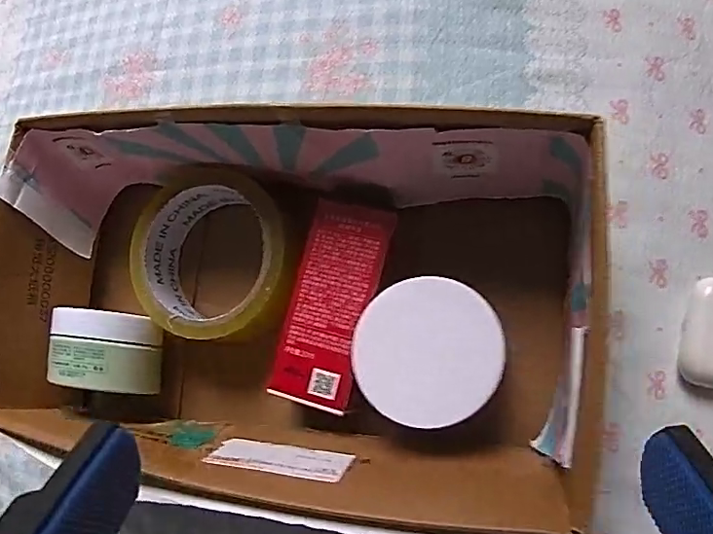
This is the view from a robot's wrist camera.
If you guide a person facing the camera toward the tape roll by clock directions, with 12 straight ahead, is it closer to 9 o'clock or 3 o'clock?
3 o'clock

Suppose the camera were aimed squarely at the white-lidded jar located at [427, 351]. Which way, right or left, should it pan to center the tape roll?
left

